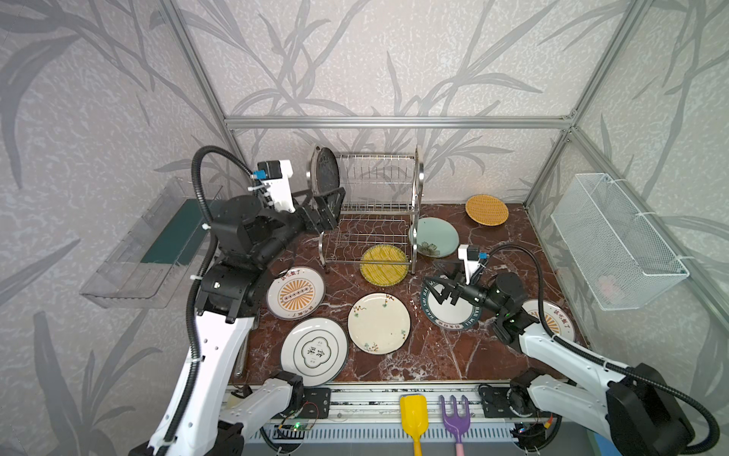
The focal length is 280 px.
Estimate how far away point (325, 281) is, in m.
0.986
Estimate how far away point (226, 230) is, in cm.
37.6
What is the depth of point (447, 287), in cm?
65.7
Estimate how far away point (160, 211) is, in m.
0.711
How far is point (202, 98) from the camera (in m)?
0.879
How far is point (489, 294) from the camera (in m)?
0.648
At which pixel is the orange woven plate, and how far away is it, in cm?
(488, 211), 121.5 cm
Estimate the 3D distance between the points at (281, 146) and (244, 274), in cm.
77.2
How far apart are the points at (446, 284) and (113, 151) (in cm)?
78.2
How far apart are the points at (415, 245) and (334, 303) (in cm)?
34.1
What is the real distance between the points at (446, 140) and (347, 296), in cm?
68.1
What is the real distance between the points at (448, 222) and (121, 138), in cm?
101.8
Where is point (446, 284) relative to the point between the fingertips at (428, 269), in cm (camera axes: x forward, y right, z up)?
-8.7, 3.0, -2.3
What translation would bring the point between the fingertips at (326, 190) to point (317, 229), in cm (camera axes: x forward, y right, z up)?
-7.8, -0.1, -7.9
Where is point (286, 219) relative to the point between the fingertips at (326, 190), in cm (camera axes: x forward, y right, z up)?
-9.1, -5.2, -6.2
